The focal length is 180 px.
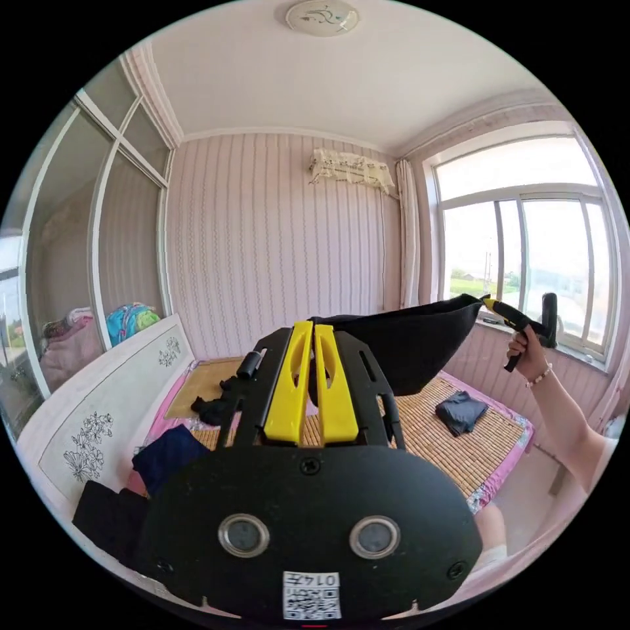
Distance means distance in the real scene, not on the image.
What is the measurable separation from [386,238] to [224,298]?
2.010m

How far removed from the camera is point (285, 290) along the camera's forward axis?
1.886m

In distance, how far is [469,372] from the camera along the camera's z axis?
1509 mm

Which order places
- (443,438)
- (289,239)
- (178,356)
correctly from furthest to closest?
(289,239) → (178,356) → (443,438)

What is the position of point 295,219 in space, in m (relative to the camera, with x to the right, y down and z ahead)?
(-0.217, -1.051, 1.710)

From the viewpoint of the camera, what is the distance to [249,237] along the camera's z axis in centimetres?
160.7

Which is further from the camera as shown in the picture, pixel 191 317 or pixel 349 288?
pixel 349 288

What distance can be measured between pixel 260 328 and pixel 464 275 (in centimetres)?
248.7

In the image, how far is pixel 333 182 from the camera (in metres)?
1.713

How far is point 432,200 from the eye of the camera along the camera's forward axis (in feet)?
5.725

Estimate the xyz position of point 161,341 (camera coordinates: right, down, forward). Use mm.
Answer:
(-1234, 152, 1146)

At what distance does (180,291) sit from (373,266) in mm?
2151

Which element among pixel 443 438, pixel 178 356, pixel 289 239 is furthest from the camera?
pixel 289 239

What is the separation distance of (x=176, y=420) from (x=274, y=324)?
1.308 meters

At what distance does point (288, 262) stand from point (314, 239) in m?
0.374

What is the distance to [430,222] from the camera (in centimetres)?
179.0

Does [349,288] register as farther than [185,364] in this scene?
Yes

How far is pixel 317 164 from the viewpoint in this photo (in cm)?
152.4

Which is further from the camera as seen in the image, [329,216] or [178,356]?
[329,216]

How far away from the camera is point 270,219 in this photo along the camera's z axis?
64.21 inches

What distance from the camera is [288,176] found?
1.564 meters

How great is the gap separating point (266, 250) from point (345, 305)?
3.574ft

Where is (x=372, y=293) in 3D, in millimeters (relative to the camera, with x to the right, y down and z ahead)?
(705, -373, 2254)
